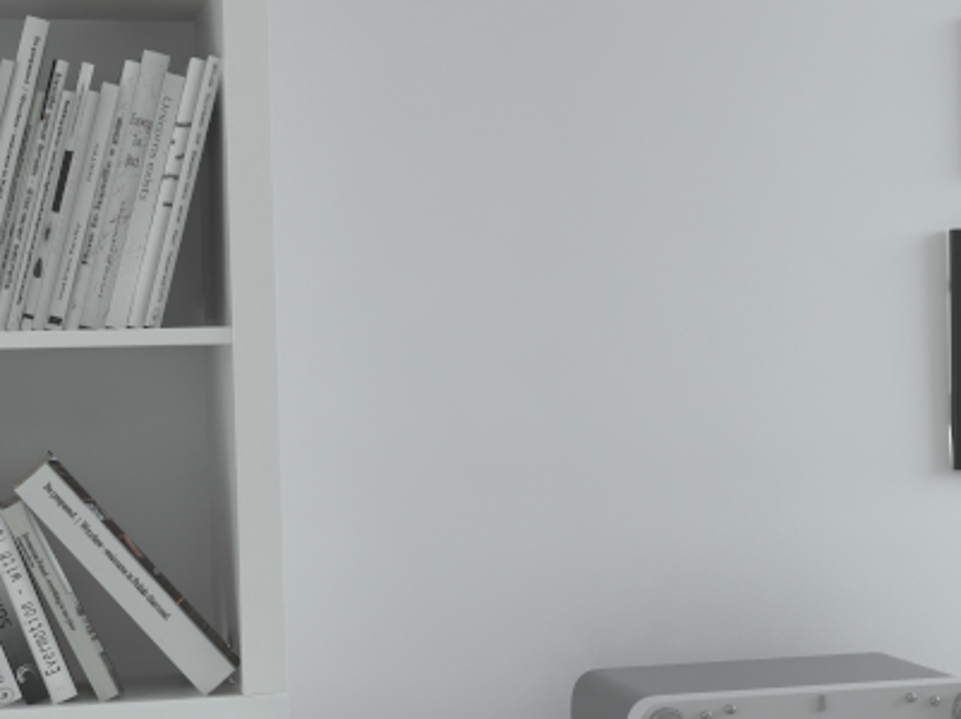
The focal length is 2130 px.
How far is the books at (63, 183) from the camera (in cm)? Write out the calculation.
Edges: (92, 63), (31, 330)
Physical size ≈ 29.3 cm
Size in pixels = √((92 − 31)² + (330 − 63)²) = 274 px
Distance from the camera = focal length × physical size ÷ size in pixels = 2130 × 29.3 ÷ 274 = 227.8 cm
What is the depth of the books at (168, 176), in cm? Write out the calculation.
Edges: (200, 57), (132, 326)
Physical size ≈ 30.1 cm
Size in pixels = √((200 − 132)² + (326 − 57)²) = 277 px
Distance from the camera = focal length × physical size ÷ size in pixels = 2130 × 30.1 ÷ 277 = 231.5 cm
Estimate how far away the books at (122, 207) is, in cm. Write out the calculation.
Edges: (156, 53), (86, 327)
Physical size ≈ 30.7 cm
Size in pixels = √((156 − 86)² + (327 − 53)²) = 283 px
Distance from the camera = focal length × physical size ÷ size in pixels = 2130 × 30.7 ÷ 283 = 231.1 cm
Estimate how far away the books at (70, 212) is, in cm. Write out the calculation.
Edges: (93, 63), (34, 330)
Physical size ≈ 29.2 cm
Size in pixels = √((93 − 34)² + (330 − 63)²) = 273 px
Distance from the camera = focal length × physical size ÷ size in pixels = 2130 × 29.2 ÷ 273 = 227.8 cm
